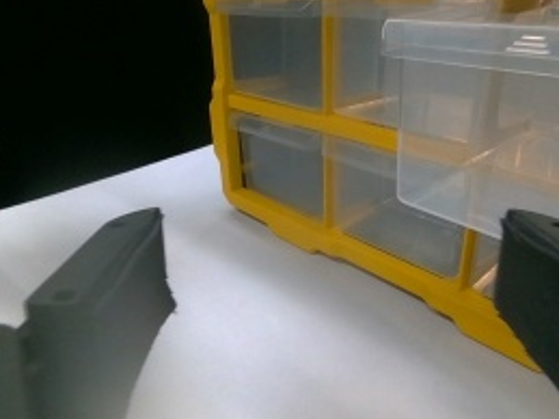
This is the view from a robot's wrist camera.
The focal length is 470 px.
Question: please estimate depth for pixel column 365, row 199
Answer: 35.4 centimeters.

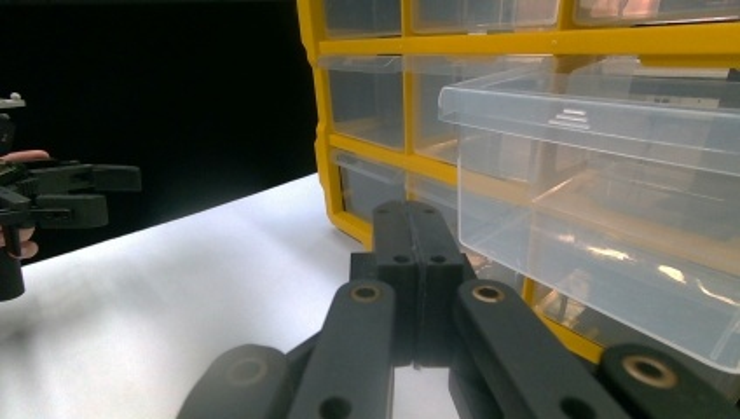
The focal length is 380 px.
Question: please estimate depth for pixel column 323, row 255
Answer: 41.7 centimeters.

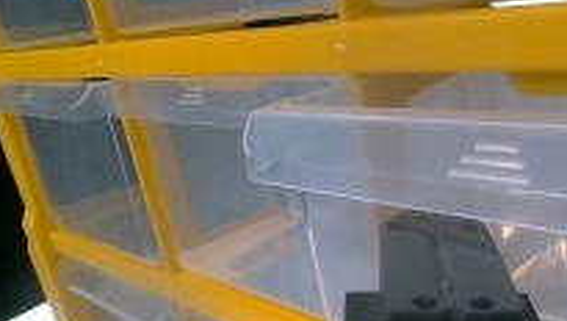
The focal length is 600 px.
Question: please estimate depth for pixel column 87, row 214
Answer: 31.2 centimeters.

